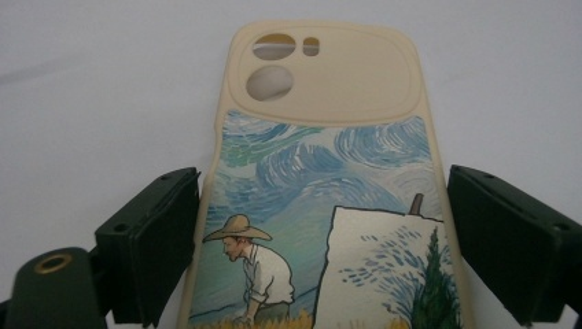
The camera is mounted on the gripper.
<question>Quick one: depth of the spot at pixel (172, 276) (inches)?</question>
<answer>2.8 inches</answer>
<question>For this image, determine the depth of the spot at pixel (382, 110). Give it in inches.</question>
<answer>3.8 inches</answer>
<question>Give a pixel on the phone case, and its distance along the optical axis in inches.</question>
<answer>(323, 199), 3.2 inches</answer>
